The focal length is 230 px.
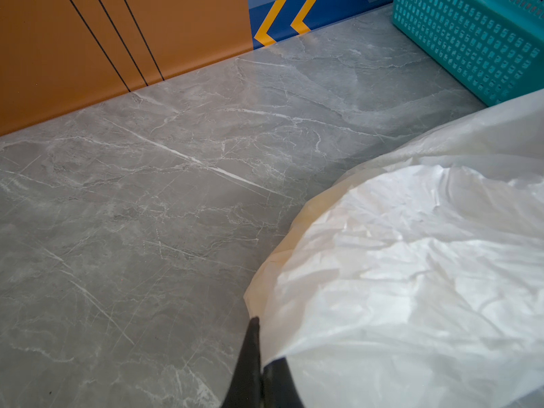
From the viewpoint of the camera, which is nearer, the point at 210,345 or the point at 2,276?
the point at 210,345

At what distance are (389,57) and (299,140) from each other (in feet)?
0.795

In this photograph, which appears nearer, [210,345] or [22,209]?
[210,345]

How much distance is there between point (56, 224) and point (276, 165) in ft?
1.056

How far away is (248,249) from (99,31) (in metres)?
0.427

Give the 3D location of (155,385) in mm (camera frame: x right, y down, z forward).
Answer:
(-116, 169, 226)

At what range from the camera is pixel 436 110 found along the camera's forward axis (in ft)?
1.169

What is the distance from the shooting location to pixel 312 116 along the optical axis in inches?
14.56

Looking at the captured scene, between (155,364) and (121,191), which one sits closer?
(155,364)

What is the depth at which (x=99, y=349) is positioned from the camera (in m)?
0.243

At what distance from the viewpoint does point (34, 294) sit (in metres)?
0.272

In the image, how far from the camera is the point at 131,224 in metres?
0.306

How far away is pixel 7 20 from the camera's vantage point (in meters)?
0.318

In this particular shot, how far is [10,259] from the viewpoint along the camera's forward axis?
0.964 feet

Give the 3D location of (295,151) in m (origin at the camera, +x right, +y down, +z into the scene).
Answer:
(0.034, -0.074, 0.341)

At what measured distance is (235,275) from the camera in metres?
0.268

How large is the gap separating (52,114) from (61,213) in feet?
0.817

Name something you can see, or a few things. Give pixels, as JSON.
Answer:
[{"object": "plastic bag", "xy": [439, 264]}]
